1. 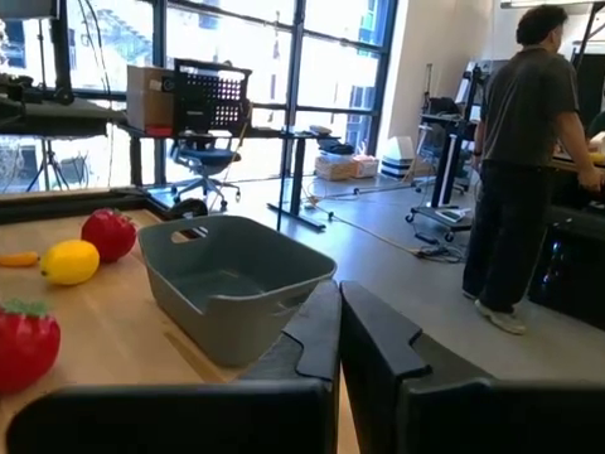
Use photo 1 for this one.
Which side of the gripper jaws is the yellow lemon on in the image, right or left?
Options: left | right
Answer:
left
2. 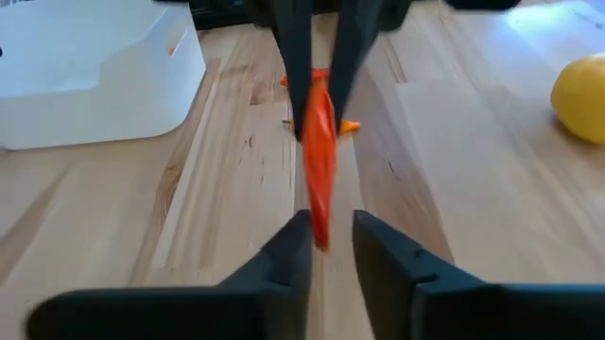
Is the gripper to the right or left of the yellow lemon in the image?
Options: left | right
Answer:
left
